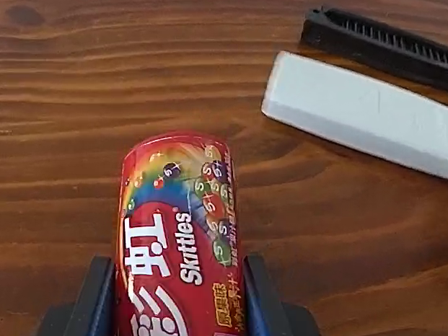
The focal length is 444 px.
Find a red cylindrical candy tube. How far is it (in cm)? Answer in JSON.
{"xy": [179, 296], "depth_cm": 9.9}
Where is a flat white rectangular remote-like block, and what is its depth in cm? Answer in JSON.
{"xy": [368, 124], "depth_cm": 17.4}
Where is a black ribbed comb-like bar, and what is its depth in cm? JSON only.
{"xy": [386, 48], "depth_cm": 21.3}
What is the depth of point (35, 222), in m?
0.16
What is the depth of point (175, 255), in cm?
10.5
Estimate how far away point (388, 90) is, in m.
0.19
